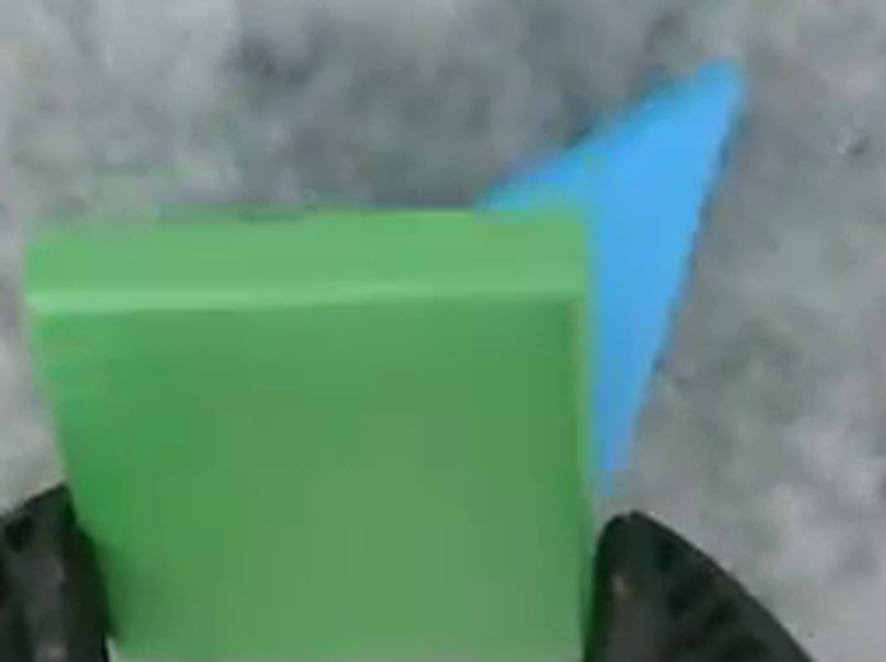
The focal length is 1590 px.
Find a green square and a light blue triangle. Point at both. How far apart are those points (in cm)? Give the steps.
Green square: at (309, 425), depth ≈ 10.9 cm
Light blue triangle: at (642, 211), depth ≈ 12.1 cm
Offset across the image ≈ 3.0 cm
Depth offset = 12.1 - 10.9 = 1.2 cm
Straight-line distance = sqrt(offset across the image^2 + depth offset^2) = sqrt(3.0^2 + 1.2^2) = 3.2 cm
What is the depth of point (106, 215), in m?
0.13
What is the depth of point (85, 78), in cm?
12.8
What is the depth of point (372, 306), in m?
0.10
